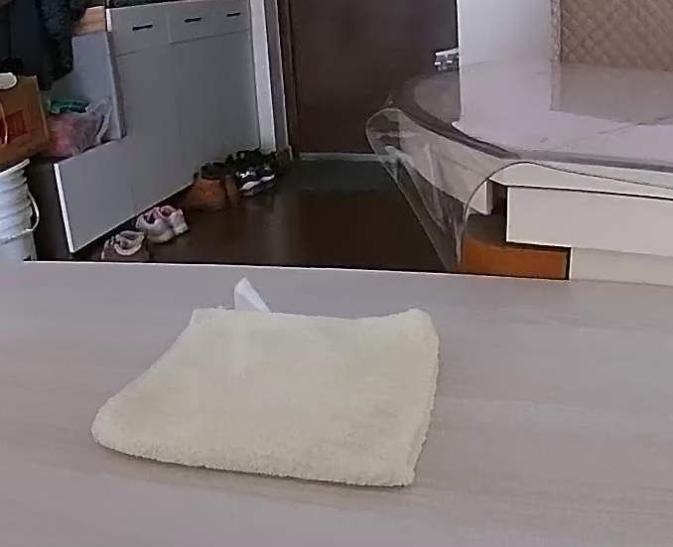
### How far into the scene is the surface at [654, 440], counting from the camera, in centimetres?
31.9 centimetres or so.

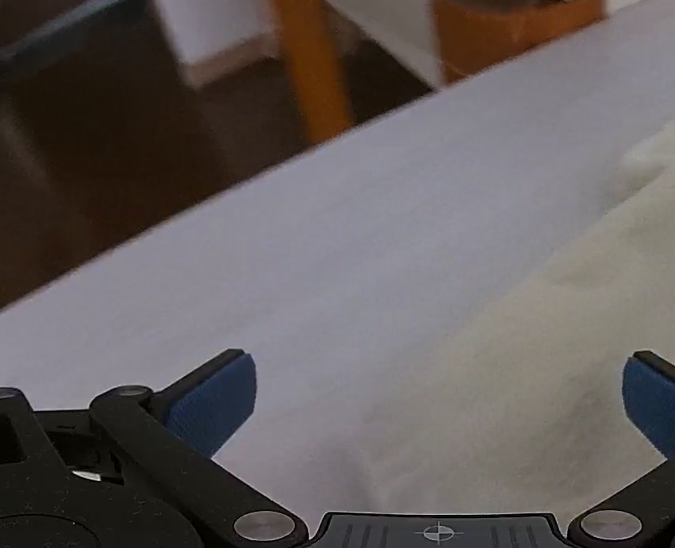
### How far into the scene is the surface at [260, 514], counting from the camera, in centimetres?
6.9 centimetres or so.

